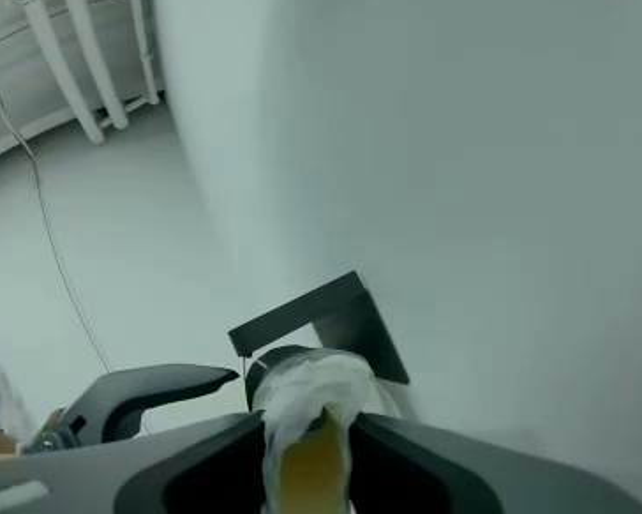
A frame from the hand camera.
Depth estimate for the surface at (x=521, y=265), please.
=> Its depth is about 8.9 centimetres.
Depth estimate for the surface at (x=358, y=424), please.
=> Its depth is about 8.7 centimetres.
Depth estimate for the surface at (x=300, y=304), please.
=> Its depth is about 17.9 centimetres.
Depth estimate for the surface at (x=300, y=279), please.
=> Its depth is about 33.1 centimetres.
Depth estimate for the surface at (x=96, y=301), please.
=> Its depth is about 106.6 centimetres.
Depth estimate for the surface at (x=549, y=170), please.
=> Its depth is about 7.0 centimetres.
